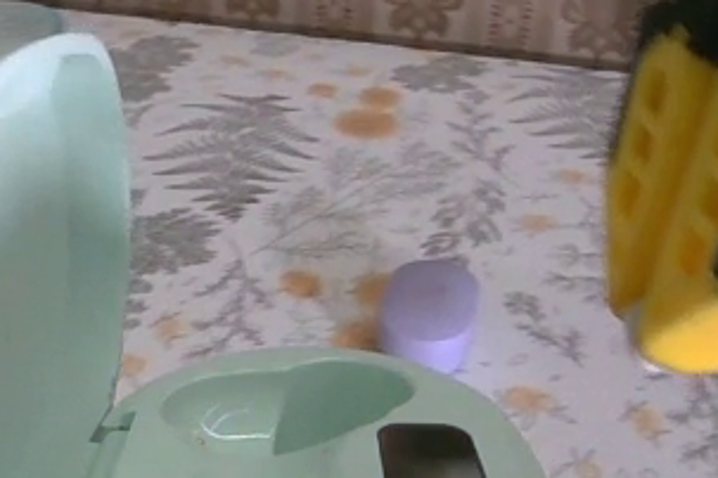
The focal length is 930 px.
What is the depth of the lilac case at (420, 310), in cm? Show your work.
Actual size: about 3.8 cm
Endpoints: (383, 304), (474, 319)
Apparent size = sqrt((474 - 383)^2 + (319 - 304)^2) = 92 px
Depth = focal length * actual size / apparent size = 930 * 3.8 / 92 = 38.4 cm
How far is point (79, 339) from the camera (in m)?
0.093
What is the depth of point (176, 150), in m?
0.553
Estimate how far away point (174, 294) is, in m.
0.431
